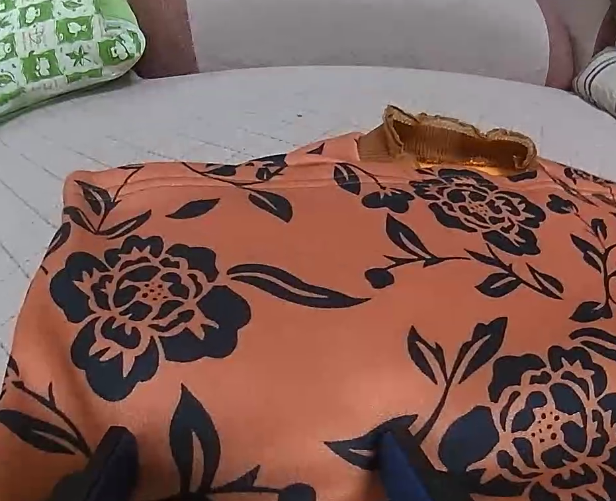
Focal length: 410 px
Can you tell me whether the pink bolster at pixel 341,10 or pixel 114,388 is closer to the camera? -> pixel 114,388
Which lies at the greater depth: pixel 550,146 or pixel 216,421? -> pixel 550,146
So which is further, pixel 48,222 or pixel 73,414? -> pixel 48,222
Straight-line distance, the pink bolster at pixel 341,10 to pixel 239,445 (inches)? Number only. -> 22.8
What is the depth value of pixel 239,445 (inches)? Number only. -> 4.0
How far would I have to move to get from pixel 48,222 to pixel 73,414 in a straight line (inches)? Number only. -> 6.7
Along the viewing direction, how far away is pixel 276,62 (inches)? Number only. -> 21.1
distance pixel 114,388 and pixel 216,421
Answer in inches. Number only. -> 1.4
